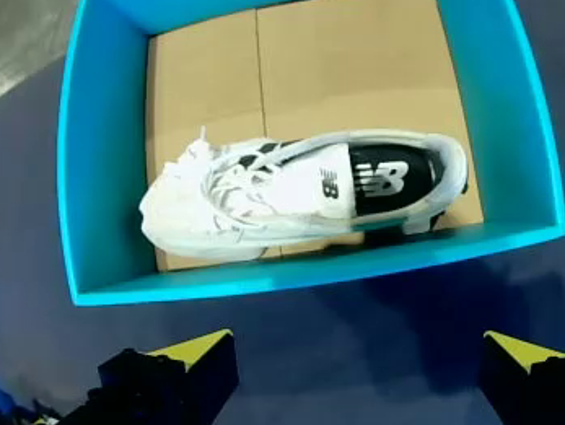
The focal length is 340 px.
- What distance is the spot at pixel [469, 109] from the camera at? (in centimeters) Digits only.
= 29.6
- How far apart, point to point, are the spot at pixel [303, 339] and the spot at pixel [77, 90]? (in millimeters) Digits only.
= 328
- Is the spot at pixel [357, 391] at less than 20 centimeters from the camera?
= no
